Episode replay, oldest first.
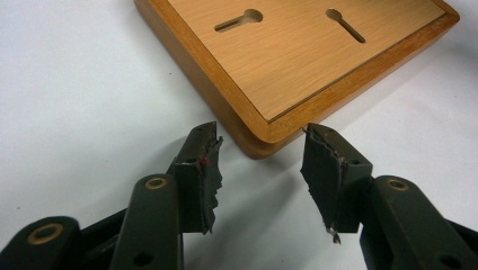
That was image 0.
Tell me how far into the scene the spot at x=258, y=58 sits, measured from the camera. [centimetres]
11.5 centimeters.
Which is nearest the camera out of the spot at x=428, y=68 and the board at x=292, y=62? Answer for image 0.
The board at x=292, y=62 sits closer.
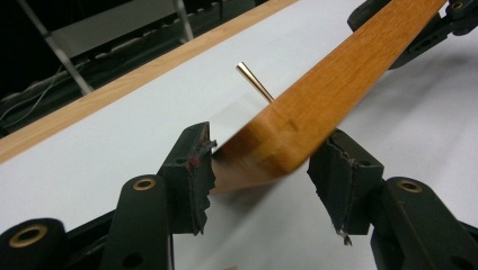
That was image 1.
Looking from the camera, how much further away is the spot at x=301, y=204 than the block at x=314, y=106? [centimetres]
Depth difference is 8.3 centimeters.
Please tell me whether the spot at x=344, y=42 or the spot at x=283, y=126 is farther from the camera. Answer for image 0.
The spot at x=344, y=42 is more distant.
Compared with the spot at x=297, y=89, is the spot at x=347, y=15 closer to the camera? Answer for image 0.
no
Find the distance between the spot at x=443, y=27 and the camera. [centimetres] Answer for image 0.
Approximately 15.1 centimeters.
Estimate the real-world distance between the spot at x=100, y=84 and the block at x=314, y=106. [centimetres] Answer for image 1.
Roughly 167.2 centimeters.
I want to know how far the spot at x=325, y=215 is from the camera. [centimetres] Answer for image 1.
It's roughly 15.6 centimeters from the lens.
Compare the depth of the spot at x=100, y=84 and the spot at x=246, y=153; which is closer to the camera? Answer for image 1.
Going with the spot at x=246, y=153.
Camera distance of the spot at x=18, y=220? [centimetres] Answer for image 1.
The camera is 19.0 centimeters from the spot at x=18, y=220.
